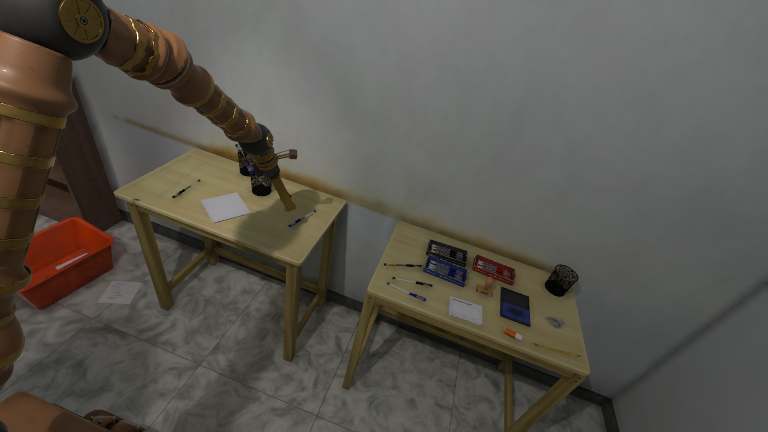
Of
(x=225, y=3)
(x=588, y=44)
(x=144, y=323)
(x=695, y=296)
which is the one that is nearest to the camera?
(x=588, y=44)

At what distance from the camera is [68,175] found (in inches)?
70.45

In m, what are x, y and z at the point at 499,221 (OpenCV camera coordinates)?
(0.480, 0.023, 1.420)

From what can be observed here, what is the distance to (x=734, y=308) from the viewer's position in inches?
51.88

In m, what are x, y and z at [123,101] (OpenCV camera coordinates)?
(-1.268, -0.557, 1.661)

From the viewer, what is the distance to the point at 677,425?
54.43 inches

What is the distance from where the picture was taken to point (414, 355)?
1.86 metres

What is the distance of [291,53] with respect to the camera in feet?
4.22

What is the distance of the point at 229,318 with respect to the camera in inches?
71.60

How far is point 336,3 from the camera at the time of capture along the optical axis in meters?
1.15

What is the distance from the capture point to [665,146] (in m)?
1.10

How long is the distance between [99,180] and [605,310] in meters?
2.73

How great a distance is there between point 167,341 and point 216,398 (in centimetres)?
39.9

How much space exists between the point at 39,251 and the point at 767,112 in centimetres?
304.6

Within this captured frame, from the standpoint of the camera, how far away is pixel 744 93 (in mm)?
967

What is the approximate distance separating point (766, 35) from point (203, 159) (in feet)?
6.54

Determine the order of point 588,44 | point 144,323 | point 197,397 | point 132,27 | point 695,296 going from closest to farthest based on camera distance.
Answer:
point 132,27
point 588,44
point 695,296
point 197,397
point 144,323

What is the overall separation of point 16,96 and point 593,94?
131.1cm

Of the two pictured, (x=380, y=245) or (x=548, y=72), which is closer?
(x=548, y=72)

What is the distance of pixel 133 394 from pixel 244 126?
1.36 m

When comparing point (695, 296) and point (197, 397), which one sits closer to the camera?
point (695, 296)

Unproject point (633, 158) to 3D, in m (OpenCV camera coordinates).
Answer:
(0.835, -0.192, 1.142)
